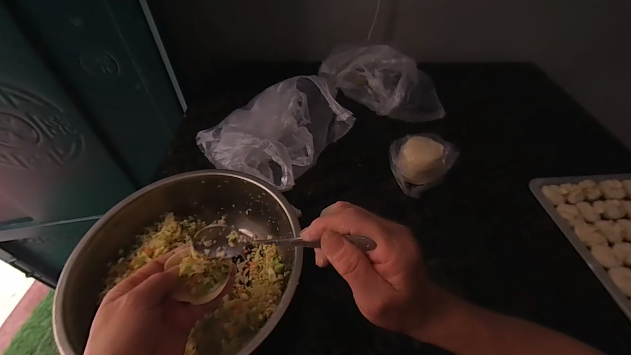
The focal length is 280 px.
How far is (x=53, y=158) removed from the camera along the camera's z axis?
0.685m

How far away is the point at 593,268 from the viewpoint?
14.33 inches

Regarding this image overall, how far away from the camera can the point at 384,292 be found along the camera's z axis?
7.70 inches

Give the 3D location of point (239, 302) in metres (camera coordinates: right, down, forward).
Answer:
(-0.087, 0.142, 0.324)

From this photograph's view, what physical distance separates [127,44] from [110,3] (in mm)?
69

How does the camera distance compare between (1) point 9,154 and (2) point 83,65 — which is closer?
(2) point 83,65

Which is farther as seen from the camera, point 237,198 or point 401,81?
point 401,81

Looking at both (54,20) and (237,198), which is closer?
(237,198)

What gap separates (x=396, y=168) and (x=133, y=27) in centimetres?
54.1

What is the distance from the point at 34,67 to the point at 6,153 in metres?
0.271

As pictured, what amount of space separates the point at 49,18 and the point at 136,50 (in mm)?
129

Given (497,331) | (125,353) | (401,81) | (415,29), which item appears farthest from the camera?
(415,29)

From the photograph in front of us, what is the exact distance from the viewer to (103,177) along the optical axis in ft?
2.453

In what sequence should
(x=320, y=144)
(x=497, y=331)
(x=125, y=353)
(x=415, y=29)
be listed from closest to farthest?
(x=125, y=353) → (x=497, y=331) → (x=320, y=144) → (x=415, y=29)

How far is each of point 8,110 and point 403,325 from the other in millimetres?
822

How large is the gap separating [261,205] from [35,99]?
1.830 ft

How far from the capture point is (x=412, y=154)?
1.496 feet

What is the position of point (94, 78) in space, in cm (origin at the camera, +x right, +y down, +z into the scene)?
(-44.7, -20.1, 57.7)

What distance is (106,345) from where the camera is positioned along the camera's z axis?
0.205 metres

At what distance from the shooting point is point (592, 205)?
1.392ft

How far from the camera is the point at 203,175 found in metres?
0.397

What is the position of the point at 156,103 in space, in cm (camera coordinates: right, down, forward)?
(-34.9, -16.2, 62.5)

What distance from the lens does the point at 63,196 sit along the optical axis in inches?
30.90
